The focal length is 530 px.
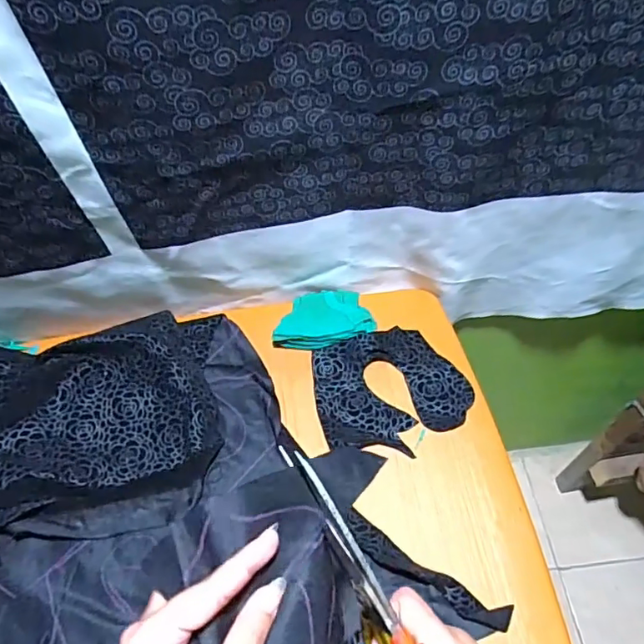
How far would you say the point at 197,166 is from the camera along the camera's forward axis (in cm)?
46.3

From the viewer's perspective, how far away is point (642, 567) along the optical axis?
3.605ft

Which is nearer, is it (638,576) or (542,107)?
(542,107)

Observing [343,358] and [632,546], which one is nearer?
[343,358]

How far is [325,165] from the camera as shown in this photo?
0.50 meters

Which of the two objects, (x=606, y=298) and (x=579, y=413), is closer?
(x=606, y=298)

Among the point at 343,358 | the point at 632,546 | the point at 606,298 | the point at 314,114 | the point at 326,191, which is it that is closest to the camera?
the point at 314,114

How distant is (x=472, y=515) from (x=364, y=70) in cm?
41.7

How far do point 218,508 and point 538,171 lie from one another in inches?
17.08

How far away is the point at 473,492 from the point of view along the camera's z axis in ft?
1.73

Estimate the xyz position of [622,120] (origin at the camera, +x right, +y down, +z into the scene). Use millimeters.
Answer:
(269, -180, 471)

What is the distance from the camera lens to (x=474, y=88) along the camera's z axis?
43.1 cm

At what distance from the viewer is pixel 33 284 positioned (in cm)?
55.8

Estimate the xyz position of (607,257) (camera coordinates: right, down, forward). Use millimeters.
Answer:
(343, -78, 631)

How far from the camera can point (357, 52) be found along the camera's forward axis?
408 millimetres

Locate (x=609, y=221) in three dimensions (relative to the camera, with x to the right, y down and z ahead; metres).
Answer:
(0.313, -0.109, 0.573)

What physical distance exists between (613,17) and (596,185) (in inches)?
7.12

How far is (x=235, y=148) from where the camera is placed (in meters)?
0.46

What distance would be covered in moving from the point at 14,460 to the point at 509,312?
24.16 inches

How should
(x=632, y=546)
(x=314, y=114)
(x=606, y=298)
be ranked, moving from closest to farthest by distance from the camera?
(x=314, y=114) < (x=606, y=298) < (x=632, y=546)

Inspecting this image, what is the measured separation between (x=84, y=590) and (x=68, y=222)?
1.113ft

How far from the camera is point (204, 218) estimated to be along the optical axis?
51.9 centimetres

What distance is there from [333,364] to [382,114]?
0.28m
